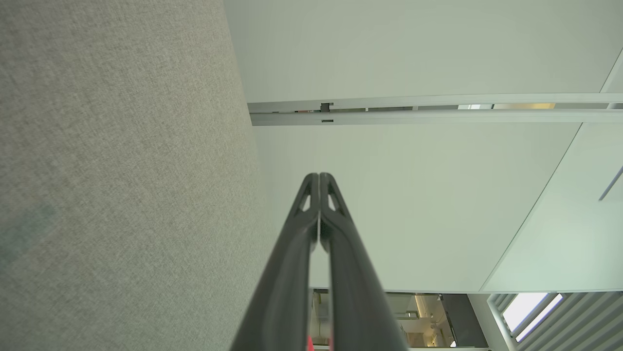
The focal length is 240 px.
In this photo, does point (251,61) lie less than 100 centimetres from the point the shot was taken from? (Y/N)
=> Y
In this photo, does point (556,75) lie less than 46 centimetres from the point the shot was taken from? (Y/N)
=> N
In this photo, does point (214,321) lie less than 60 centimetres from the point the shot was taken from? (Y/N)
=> Y
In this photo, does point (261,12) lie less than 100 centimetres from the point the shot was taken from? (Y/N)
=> Y
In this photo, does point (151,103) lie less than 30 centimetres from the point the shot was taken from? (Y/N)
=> Y
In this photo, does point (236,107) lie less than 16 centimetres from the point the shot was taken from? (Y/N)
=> N
